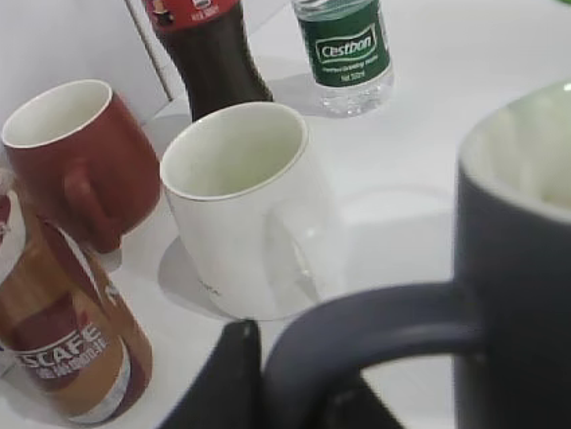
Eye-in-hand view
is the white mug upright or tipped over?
upright
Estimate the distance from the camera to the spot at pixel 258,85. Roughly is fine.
19 inches
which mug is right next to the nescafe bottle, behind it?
the red mug is just behind the nescafe bottle.
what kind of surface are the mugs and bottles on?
they're on a plain white surface.
